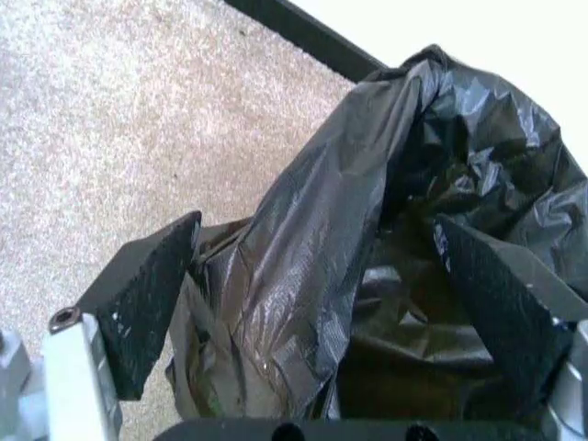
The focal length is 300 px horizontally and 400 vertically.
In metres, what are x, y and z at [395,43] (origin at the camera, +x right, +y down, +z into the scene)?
(0.168, -0.217, 0.479)

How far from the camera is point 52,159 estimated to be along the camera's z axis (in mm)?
342

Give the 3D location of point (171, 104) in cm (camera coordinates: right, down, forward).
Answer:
(-16.8, -12.3, 41.1)

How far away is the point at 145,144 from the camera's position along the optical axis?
1.267 feet

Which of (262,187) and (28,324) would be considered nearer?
(28,324)

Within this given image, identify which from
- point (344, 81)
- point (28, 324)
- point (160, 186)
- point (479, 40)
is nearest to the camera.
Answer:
point (28, 324)

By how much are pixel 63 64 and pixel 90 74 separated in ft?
0.097

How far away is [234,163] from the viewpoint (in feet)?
1.401

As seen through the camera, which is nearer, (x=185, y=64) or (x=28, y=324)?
(x=28, y=324)

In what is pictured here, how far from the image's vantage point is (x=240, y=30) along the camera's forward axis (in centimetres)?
48.1

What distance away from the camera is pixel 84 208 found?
0.344 metres

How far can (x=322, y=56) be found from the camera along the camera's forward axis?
0.519 meters

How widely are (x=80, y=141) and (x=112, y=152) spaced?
35mm

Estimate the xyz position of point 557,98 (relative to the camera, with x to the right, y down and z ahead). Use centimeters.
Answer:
(43.5, -15.2, 48.4)

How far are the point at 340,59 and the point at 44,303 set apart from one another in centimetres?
48.9

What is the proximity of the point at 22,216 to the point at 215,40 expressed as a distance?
0.997 ft

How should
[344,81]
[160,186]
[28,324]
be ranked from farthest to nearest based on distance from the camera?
1. [344,81]
2. [160,186]
3. [28,324]

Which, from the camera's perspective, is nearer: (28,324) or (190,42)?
(28,324)

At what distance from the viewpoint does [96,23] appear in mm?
397

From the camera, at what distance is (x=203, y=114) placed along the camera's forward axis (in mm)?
426

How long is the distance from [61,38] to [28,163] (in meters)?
0.134

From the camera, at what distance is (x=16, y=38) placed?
0.357 meters

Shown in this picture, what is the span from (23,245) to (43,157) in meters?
0.079
